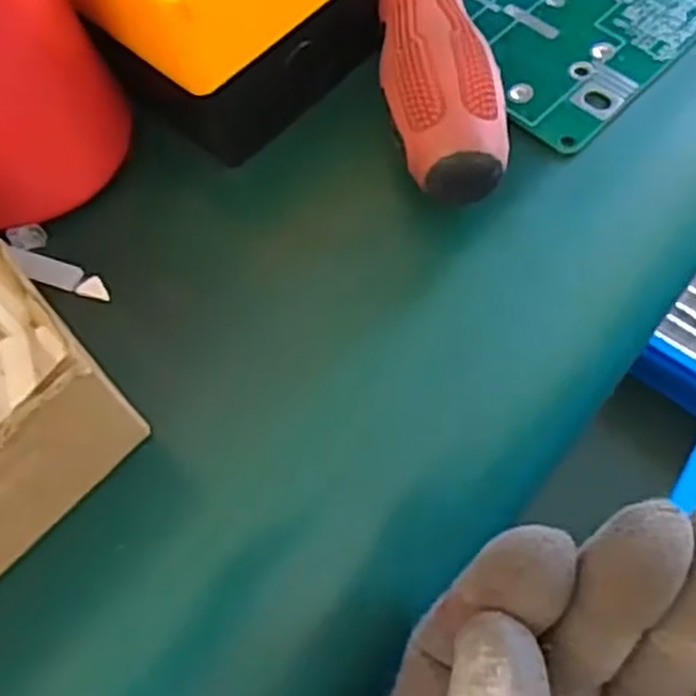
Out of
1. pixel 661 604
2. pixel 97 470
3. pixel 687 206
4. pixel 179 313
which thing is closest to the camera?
pixel 661 604

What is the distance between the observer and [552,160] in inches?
9.45

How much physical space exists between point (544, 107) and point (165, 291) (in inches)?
4.89

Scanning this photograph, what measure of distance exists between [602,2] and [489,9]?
0.122 feet

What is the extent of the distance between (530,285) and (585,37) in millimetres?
85

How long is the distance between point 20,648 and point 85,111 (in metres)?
0.138

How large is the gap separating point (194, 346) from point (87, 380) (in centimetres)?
6.0

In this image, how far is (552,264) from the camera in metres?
0.242

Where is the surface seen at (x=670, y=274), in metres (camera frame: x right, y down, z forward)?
(0.104, -0.024, 0.264)

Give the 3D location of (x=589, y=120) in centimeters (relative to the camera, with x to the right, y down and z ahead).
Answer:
(7.2, -6.8, 24.2)

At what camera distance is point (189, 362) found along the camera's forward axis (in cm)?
23.2

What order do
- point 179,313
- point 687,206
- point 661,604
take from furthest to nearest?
1. point 687,206
2. point 179,313
3. point 661,604

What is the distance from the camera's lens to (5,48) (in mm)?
206

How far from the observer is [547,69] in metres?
0.253

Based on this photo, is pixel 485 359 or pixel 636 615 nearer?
pixel 636 615

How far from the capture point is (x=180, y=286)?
0.239 metres

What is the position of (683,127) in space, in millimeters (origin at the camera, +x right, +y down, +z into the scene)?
(106, -70, 256)

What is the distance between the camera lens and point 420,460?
0.772ft

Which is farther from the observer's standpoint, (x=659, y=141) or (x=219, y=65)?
(x=659, y=141)

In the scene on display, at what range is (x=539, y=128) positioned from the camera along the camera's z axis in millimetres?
242

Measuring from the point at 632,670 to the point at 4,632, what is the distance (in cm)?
14.5

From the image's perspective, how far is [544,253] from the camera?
24.2cm

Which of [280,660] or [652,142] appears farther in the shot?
[652,142]
